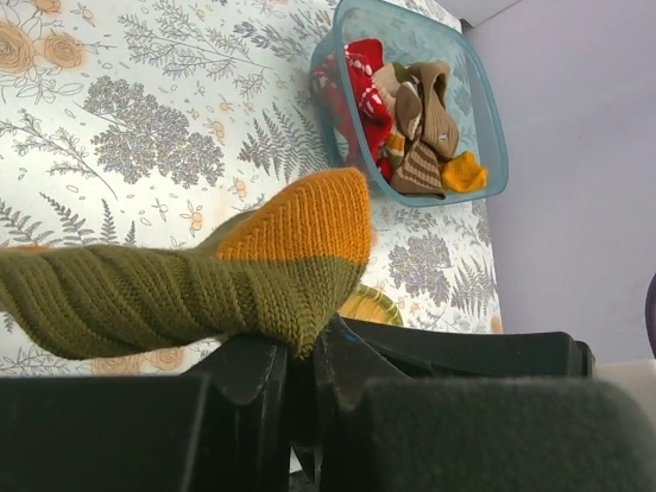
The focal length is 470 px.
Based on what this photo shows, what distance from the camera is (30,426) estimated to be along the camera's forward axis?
3.1cm

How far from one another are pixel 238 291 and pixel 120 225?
0.971ft

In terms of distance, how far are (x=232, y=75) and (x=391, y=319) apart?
31.0 cm

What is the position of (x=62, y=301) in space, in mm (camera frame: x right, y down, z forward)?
(-55, 12, 94)

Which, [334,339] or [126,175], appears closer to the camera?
[334,339]

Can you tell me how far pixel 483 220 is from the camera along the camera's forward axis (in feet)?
2.649

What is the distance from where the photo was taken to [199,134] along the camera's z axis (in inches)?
16.67

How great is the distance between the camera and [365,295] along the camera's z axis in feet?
1.647

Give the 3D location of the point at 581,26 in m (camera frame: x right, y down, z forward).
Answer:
(0.425, -0.368, 0.792)

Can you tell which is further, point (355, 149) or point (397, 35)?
point (397, 35)

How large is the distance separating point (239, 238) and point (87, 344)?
0.134 feet

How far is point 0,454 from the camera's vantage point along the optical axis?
3.0 centimetres

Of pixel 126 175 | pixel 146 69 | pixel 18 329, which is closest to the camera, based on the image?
pixel 18 329

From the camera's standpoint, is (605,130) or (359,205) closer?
(359,205)

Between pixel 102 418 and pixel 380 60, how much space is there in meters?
0.650

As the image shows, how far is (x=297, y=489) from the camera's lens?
1.415 feet

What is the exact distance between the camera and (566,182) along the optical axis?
77.9 centimetres

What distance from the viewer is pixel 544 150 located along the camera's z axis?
0.808 metres

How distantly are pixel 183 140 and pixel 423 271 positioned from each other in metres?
0.374

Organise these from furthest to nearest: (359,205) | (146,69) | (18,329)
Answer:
(146,69) → (18,329) → (359,205)

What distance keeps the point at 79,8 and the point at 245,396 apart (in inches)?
16.17

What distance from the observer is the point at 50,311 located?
0.308 ft

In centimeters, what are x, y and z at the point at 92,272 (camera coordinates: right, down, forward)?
(-5.1, 0.6, 9.7)
